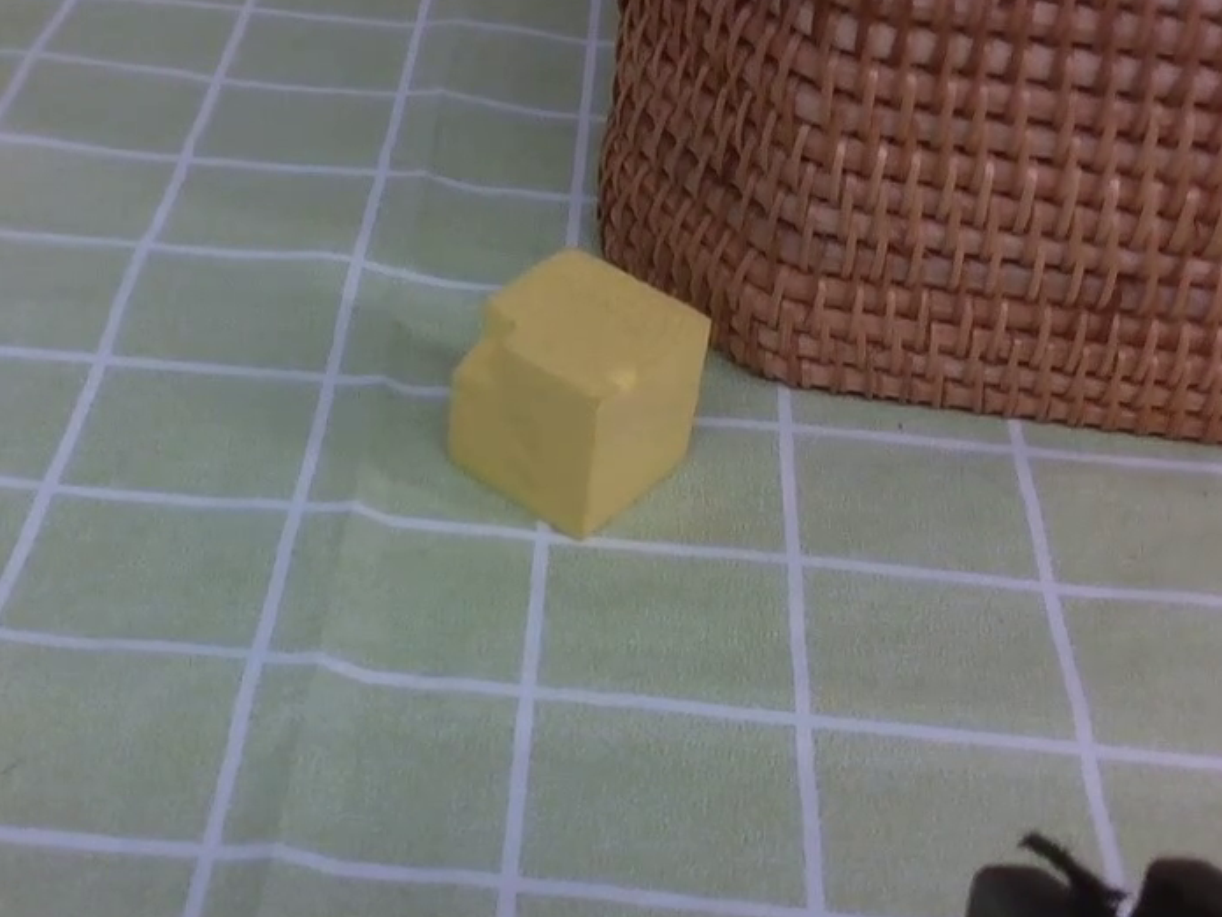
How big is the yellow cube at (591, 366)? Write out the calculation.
Actual size ≈ 4.8 cm
Edges: (520, 505), (637, 279)
Size in the image = √((637 − 520)² + (505 − 279)²) = 254 px
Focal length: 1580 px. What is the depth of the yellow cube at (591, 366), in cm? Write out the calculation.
Distance = focal length × actual size / size in the image = 1580 × 4.8 / 254 = 29.9 cm
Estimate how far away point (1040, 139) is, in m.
0.292
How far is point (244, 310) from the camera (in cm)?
34.8
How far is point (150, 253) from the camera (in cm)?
36.1
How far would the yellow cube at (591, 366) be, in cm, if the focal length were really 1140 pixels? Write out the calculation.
Distance = focal length × actual size / size in the image = 1140 × 4.8 / 254 = 21.5 cm
